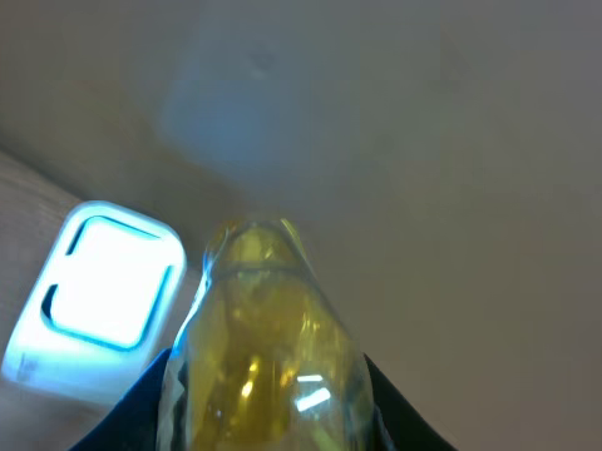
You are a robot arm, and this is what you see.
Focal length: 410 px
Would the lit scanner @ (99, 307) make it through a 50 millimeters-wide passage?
no

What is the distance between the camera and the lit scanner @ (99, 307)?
Maybe 28.1 centimeters.

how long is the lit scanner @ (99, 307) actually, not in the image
Best guess, 14.9 centimeters.

